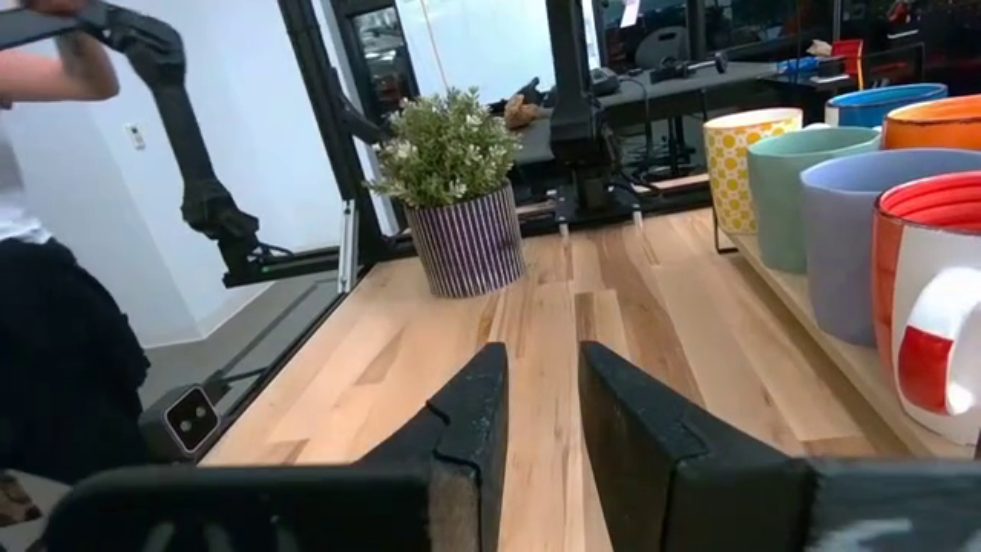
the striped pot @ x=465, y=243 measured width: 0.13 meters
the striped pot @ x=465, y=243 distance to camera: 0.57 meters
